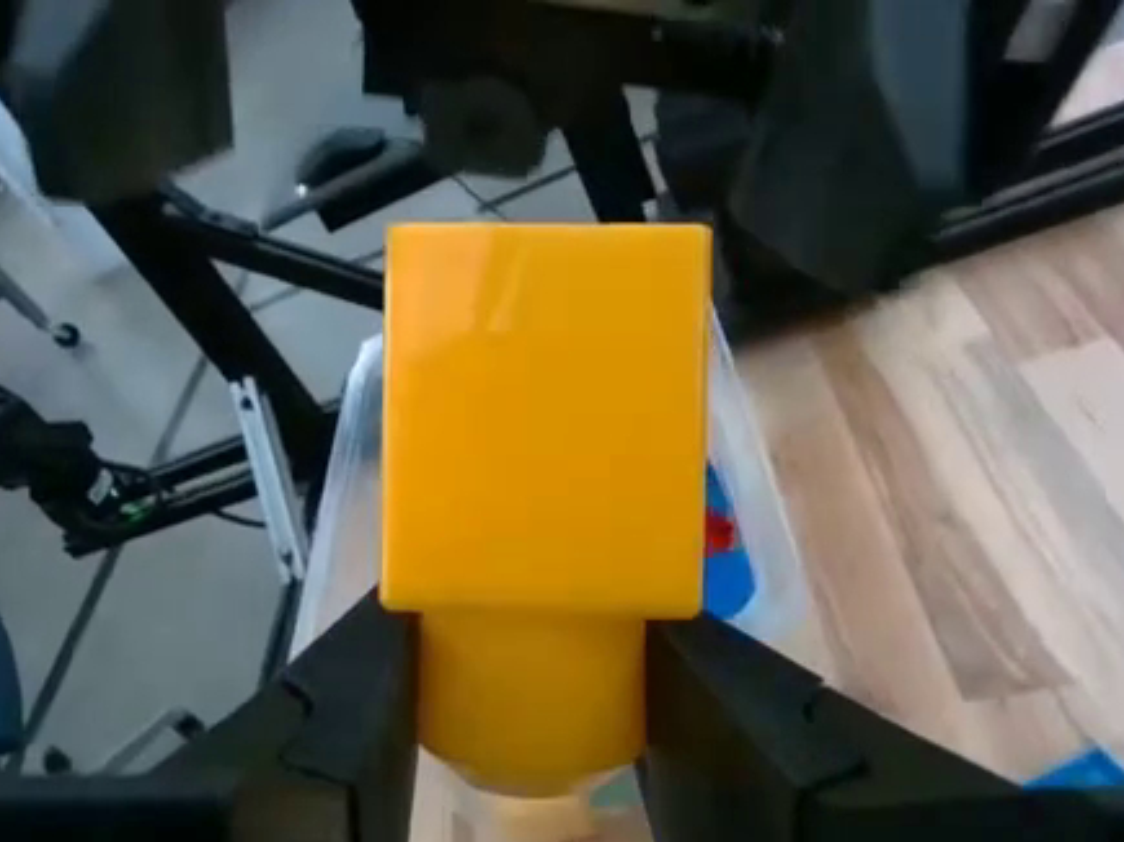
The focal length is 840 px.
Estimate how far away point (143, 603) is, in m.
2.209
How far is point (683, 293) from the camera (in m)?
0.080
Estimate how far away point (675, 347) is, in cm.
8.1
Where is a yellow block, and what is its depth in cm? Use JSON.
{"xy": [543, 313], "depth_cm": 8.1}
